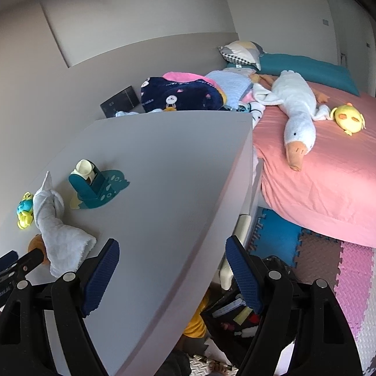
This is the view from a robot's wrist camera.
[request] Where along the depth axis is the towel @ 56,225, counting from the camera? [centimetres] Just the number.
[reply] 17.0
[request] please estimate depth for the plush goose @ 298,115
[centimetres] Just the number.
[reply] 58.7
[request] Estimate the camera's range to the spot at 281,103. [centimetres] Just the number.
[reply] 73.3
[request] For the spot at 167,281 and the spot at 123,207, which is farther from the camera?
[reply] spot at 123,207
